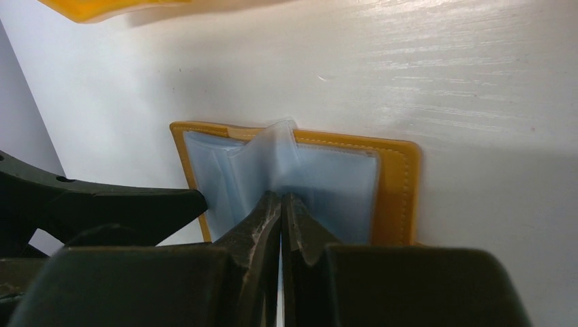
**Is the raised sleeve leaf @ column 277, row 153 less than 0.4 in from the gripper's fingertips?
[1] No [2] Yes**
1

